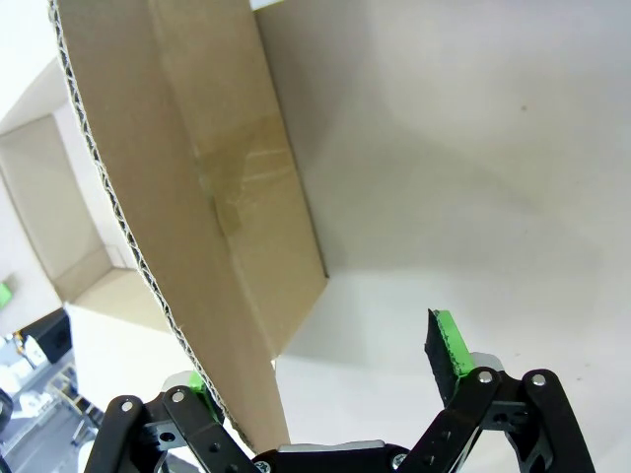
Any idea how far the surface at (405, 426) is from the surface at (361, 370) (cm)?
10.5 cm
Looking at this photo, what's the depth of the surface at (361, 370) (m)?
0.355 m
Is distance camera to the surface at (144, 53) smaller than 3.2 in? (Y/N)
N
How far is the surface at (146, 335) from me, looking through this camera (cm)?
30.7 cm
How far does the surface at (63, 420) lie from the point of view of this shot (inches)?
147.7 in
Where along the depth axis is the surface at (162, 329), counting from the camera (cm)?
29.9 cm
